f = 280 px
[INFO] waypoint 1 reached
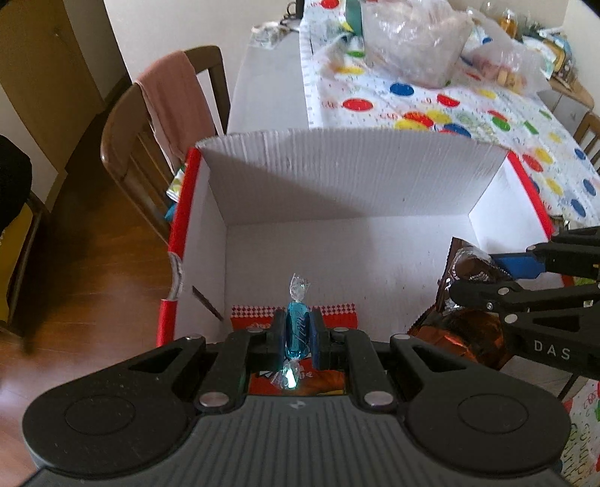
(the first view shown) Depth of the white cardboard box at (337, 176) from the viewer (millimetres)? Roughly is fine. 226
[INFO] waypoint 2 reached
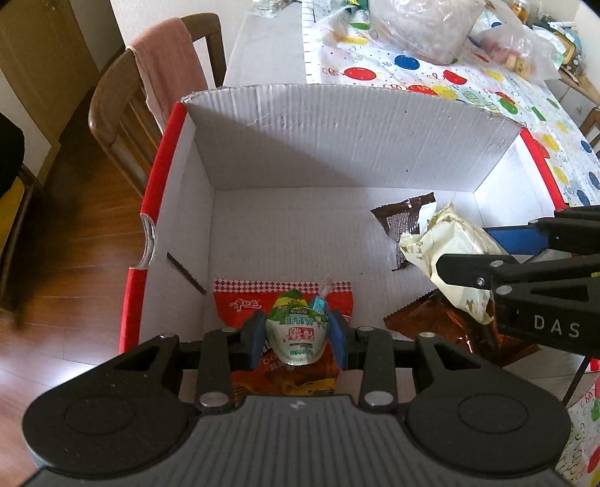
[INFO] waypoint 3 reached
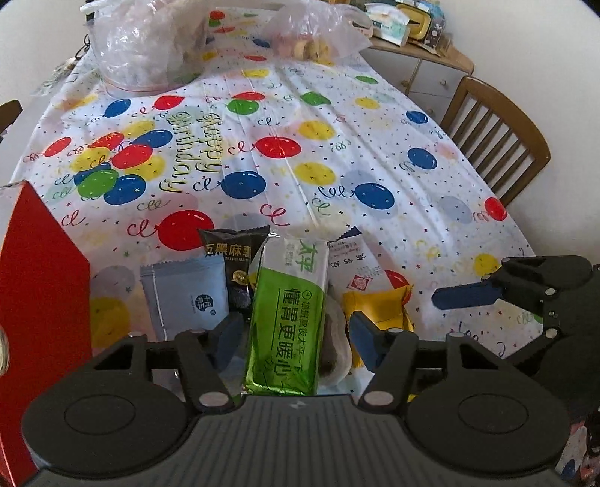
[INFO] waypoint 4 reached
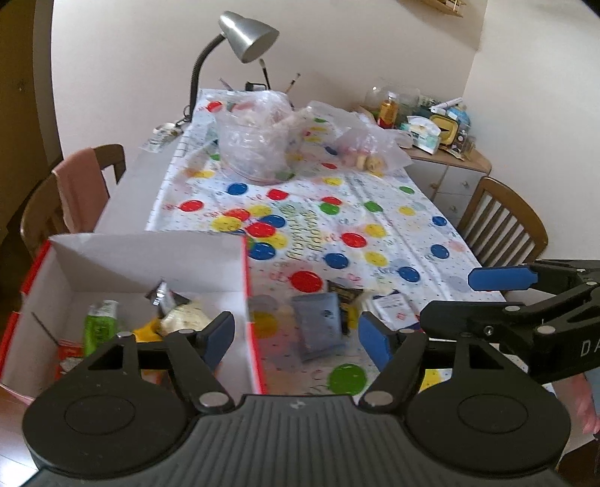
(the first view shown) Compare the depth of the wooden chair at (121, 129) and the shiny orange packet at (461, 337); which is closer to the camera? shiny orange packet
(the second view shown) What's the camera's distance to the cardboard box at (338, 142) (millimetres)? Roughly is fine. 201
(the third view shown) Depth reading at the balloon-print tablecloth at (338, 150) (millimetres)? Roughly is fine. 315
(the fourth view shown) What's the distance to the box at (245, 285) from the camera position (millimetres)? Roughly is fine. 269
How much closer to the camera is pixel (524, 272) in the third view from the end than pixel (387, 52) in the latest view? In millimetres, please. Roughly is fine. 785
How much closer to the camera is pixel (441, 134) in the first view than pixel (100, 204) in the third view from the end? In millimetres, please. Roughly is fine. 927
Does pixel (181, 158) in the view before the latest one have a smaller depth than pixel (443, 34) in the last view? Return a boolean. True
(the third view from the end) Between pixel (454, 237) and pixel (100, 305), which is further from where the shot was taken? pixel (100, 305)
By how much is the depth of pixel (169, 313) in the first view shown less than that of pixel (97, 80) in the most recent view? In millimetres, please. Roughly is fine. 547
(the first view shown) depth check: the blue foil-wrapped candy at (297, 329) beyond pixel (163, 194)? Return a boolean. False
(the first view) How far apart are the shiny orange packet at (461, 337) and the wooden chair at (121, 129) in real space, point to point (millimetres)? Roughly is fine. 539
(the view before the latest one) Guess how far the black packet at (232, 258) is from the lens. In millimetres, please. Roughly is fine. 183
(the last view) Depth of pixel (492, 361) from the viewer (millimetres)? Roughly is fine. 69
